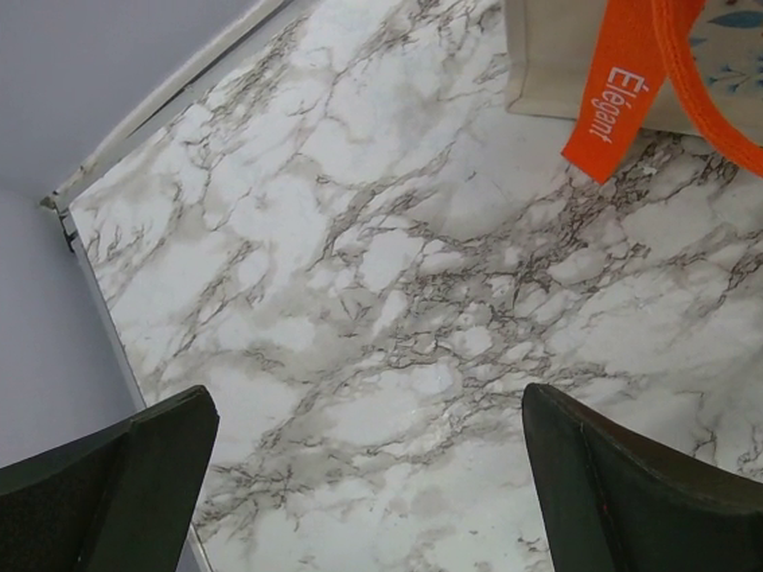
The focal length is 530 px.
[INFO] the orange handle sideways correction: 7.2 in right
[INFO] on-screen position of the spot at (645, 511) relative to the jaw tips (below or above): below
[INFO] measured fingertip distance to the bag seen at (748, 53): 13.3 in
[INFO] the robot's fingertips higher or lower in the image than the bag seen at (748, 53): lower
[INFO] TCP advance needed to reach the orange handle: 5.9 in
